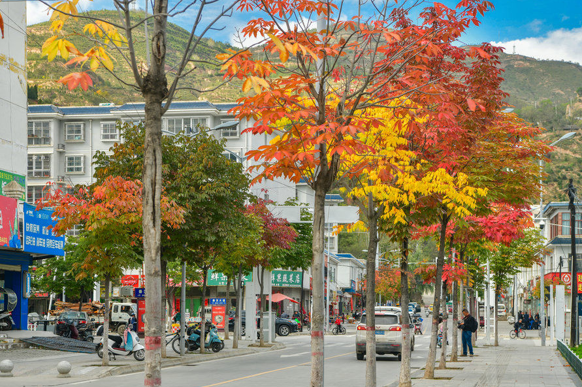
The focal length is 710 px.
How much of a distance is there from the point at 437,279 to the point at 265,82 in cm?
1263

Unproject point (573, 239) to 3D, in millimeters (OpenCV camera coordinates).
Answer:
(12698, 2053, 32092)

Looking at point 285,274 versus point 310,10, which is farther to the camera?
point 285,274

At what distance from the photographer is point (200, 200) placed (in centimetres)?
2384

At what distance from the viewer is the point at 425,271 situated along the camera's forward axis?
2457 cm

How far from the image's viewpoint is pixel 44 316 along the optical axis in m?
64.4

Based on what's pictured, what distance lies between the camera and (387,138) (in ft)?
45.5

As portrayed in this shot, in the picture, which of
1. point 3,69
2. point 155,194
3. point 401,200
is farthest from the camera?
point 3,69

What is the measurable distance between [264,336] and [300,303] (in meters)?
38.7

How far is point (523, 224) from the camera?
21657 millimetres

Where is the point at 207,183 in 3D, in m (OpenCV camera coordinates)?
(-2.82, -0.33, 24.04)

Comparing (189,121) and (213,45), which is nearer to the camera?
(213,45)

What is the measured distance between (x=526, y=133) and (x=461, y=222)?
2.62m

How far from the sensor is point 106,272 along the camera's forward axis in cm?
2183

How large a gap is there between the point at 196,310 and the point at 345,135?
2402 inches

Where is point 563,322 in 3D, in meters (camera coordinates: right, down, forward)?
(13.44, 6.35, 35.28)

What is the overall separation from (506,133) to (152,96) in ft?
40.1

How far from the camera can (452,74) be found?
16587 millimetres

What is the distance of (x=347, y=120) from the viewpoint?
10.7 m

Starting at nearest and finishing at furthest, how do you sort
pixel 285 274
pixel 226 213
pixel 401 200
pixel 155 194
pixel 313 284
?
pixel 155 194
pixel 313 284
pixel 401 200
pixel 226 213
pixel 285 274

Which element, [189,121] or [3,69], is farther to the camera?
[189,121]

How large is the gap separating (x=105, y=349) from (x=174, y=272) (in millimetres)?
35105

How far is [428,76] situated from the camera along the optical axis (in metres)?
13.9
